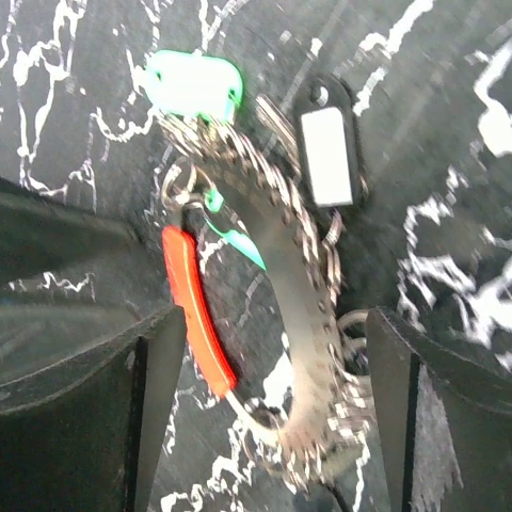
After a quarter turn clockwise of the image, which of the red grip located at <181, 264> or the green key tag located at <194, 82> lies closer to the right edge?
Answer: the green key tag
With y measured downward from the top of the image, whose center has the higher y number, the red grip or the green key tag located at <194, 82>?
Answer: the red grip
